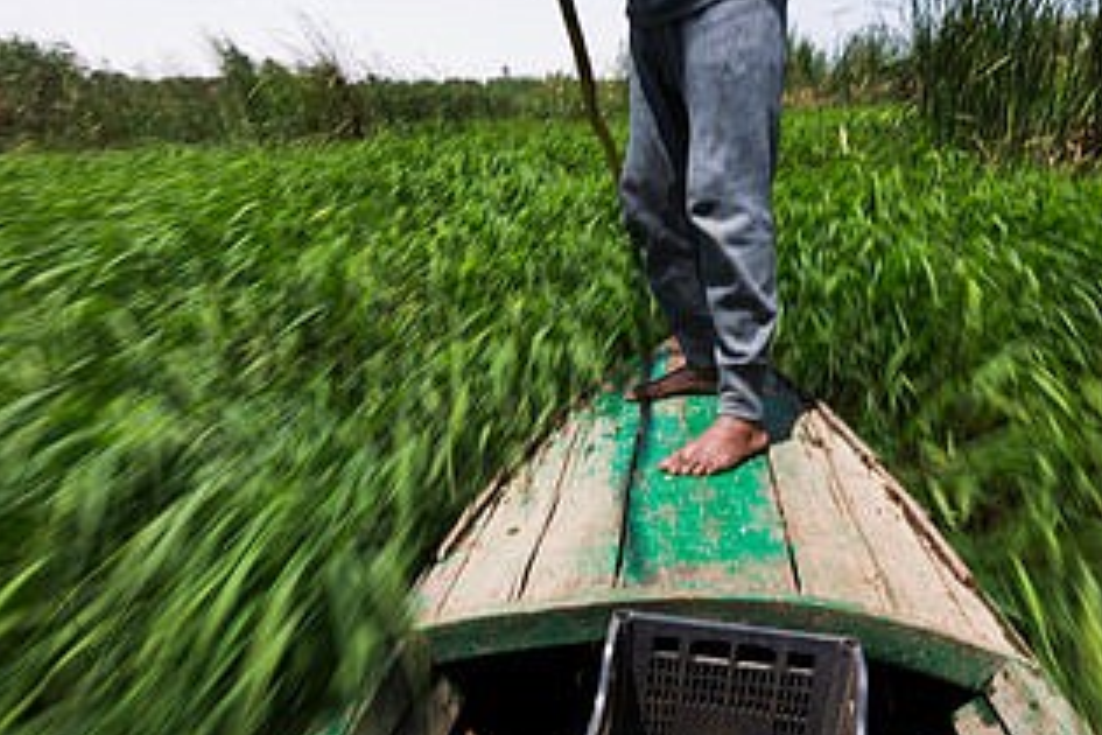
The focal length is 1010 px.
- please estimate depth for the gray pants located at (711, 180)
- 5.7 ft, roughly.
- If I drew a straight line from the gray pants located at (711, 180) to point (701, 642), how long would it be?
- roughly 2.7 ft
- Between point (701, 642) and point (201, 628), which is further from where the shot was taken?
- Point (701, 642) is more distant.
